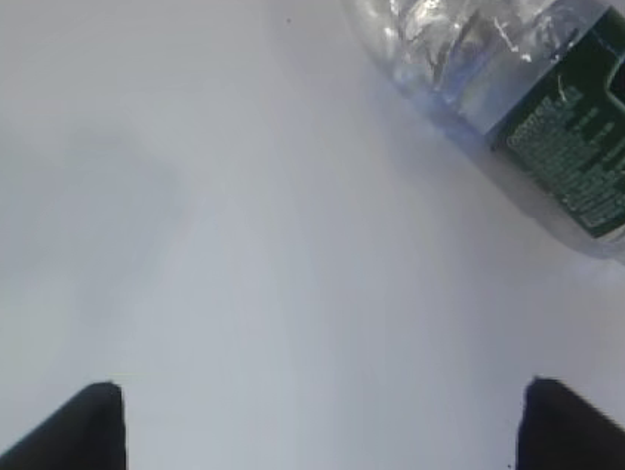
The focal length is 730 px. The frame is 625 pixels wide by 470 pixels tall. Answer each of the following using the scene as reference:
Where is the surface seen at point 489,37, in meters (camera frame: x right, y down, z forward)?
(0.059, -0.066, 0.247)

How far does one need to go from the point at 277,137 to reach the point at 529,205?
0.10m

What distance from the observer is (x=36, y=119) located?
29.4 cm

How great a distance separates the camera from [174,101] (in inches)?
11.49

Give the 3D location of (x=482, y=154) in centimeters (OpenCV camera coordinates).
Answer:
(6.7, -3.1, 28.8)

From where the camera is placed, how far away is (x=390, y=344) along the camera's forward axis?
28.9 cm

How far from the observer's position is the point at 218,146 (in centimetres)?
29.1

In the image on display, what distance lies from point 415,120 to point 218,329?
4.50 inches

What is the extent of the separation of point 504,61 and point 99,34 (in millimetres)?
158

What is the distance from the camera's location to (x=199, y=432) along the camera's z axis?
0.954 ft

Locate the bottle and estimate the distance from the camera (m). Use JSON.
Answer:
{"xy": [560, 103], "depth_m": 0.234}

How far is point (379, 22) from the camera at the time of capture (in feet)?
0.95

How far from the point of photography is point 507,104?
24.5cm

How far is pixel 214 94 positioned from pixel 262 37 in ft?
0.10

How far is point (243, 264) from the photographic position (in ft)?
0.95

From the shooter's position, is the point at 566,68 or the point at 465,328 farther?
the point at 465,328

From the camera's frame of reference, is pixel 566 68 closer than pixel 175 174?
Yes
